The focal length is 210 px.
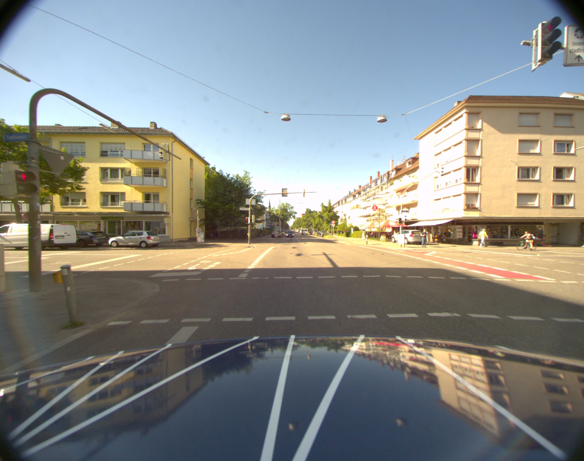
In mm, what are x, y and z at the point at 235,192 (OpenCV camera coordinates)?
(-7803, -5471, 27872)

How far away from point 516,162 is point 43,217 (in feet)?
168

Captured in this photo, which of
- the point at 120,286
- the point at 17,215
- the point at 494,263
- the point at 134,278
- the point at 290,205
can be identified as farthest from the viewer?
the point at 290,205

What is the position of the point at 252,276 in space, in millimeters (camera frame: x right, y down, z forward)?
(-1473, 1545, 7339)

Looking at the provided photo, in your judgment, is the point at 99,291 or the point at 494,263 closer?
the point at 99,291

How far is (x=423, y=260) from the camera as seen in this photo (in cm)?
1150

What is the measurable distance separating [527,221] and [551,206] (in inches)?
117

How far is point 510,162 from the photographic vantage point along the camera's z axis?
69.4ft

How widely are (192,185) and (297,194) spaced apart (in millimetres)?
16209

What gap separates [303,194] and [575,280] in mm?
18009

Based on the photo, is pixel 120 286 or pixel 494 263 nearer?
pixel 120 286

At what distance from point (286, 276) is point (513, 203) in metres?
27.3

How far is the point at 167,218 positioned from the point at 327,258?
2014cm

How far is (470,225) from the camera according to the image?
2234 centimetres

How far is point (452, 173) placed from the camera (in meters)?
23.0

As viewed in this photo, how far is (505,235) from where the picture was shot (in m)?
22.2

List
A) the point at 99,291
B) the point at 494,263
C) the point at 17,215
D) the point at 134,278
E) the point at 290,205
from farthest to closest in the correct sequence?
the point at 290,205
the point at 17,215
the point at 494,263
the point at 134,278
the point at 99,291

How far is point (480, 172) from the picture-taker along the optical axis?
2112 cm

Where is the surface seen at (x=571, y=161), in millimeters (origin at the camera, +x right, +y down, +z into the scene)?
(28895, -7362, 21305)

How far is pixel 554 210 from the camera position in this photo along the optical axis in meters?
21.3

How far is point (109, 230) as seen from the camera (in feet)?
77.7

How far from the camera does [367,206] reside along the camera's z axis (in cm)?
4495

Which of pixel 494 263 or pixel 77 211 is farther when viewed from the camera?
pixel 77 211
